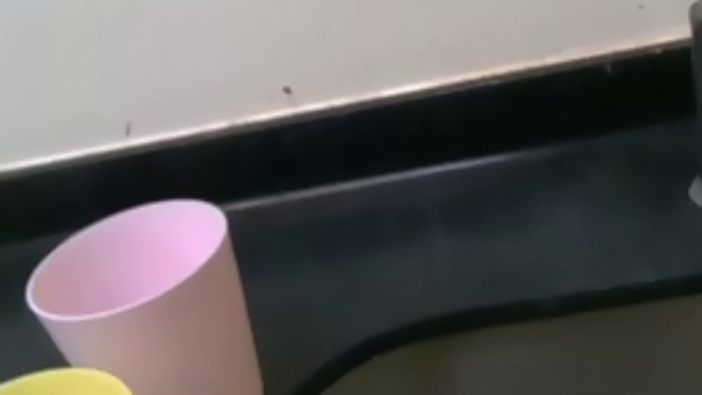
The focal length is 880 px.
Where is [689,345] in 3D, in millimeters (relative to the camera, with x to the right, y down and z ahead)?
(145, 63, 371)

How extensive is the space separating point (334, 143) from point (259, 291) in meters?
0.101

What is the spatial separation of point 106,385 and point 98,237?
0.339 ft

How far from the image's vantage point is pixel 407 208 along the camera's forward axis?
1.535 ft

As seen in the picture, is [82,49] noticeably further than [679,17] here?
Yes

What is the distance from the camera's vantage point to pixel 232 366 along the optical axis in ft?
1.105

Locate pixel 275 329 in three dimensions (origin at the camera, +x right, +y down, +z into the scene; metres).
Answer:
(-0.034, 0.060, 0.406)

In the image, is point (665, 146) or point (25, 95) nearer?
point (665, 146)

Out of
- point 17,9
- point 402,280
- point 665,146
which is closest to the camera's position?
point 402,280

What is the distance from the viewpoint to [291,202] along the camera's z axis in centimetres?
50.7

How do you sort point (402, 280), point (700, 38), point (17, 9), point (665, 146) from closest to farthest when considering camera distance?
point (700, 38) → point (402, 280) → point (665, 146) → point (17, 9)

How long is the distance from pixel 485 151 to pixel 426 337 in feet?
0.478

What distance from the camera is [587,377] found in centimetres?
38.2

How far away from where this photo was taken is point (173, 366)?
0.318 metres

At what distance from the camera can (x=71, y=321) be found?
1.009ft

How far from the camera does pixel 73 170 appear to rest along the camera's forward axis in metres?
0.520

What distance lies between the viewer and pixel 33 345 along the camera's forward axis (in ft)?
1.491

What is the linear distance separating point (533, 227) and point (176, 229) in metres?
0.170

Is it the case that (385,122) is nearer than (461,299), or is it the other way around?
(461,299)

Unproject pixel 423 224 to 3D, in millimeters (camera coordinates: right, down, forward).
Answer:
(37, 14, 450)

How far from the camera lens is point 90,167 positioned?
51.8 centimetres

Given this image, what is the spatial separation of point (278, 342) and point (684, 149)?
22.7 centimetres

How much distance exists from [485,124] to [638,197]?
0.097 meters
